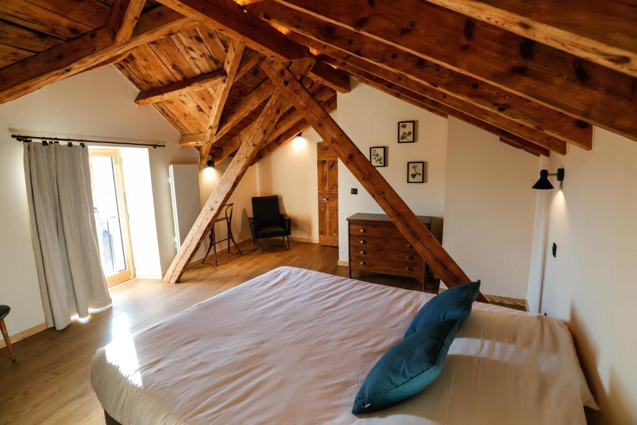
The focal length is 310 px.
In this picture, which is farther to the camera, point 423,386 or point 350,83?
point 350,83

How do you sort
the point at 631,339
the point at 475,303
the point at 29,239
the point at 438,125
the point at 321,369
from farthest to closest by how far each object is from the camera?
the point at 438,125 > the point at 29,239 > the point at 475,303 > the point at 321,369 > the point at 631,339

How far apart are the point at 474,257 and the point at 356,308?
2.15 meters

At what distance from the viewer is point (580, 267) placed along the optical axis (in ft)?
5.35

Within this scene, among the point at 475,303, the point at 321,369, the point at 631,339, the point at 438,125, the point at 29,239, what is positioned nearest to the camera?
the point at 631,339

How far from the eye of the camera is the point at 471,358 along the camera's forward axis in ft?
4.98

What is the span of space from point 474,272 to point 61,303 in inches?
181

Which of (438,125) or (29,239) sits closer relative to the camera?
(29,239)

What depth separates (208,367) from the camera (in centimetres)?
161

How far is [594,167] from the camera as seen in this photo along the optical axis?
4.85ft

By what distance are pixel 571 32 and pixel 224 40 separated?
10.7 feet

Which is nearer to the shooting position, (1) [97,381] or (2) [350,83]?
(1) [97,381]

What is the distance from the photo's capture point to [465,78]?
152 cm

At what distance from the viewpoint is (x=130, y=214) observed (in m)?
4.52

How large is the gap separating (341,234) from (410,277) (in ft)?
4.15

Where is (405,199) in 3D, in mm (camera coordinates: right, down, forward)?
(1243, -186, 4355)

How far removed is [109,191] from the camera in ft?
14.1

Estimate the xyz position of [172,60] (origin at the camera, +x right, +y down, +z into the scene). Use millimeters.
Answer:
(-1694, -1770, 3557)

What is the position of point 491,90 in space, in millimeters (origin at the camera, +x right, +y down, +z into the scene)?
(834, -587, 1474)

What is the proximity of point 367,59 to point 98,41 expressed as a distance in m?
2.14

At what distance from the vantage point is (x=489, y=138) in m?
3.33

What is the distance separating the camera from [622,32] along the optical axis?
59 centimetres

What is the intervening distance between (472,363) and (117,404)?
5.81 ft
